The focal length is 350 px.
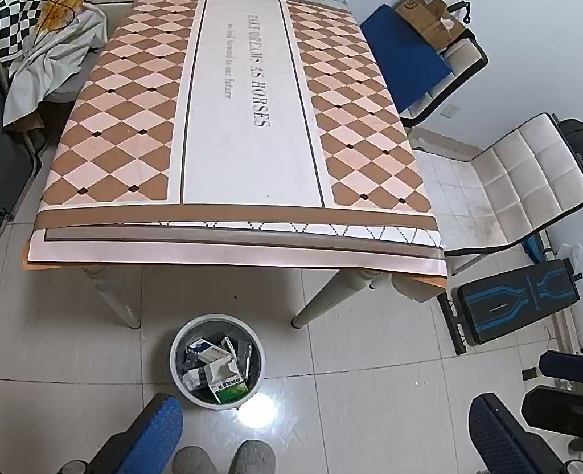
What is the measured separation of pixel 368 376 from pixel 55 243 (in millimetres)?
1072

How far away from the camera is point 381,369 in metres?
1.174

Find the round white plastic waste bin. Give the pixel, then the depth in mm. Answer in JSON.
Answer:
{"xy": [217, 360], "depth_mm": 803}

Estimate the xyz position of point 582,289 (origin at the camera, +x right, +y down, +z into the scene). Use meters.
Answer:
(1.692, 0.233, 1.513)

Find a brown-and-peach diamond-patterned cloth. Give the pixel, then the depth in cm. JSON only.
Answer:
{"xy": [240, 106], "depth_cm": 60.8}

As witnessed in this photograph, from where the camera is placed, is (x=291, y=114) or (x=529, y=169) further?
(x=529, y=169)

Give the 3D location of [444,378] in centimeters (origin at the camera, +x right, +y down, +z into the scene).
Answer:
(61.6, 55.9, 123.2)

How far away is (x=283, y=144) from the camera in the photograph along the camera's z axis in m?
0.587

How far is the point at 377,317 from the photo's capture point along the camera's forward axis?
127.0 cm

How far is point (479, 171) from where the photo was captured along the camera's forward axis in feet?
4.044

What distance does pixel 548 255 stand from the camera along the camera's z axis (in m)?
1.755

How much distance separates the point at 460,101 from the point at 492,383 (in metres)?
1.440

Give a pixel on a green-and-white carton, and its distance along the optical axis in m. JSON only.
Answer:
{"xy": [229, 391], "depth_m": 0.768}

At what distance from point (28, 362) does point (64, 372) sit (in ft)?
0.462

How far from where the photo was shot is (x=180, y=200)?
0.483 metres

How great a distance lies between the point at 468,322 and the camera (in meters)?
1.348

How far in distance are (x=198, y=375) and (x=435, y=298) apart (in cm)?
104.7

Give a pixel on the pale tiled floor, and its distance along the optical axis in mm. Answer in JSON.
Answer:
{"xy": [377, 362], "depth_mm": 1182}

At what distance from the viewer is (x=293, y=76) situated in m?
0.698

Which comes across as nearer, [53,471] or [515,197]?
[53,471]

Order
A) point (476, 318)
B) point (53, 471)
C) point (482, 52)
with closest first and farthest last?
point (53, 471)
point (482, 52)
point (476, 318)
